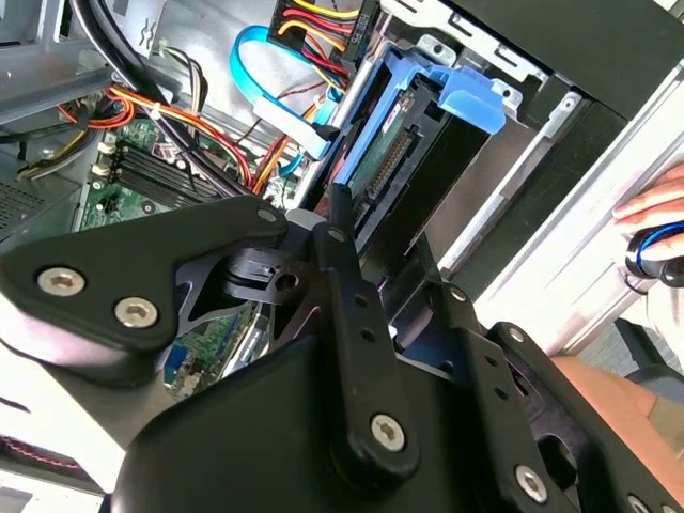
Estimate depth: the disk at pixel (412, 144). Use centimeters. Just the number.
13.2
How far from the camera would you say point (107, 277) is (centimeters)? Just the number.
7.1
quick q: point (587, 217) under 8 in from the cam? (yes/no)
No
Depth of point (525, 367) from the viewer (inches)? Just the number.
4.2
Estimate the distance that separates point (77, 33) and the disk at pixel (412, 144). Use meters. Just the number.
0.222
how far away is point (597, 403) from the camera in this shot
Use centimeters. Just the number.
38.9
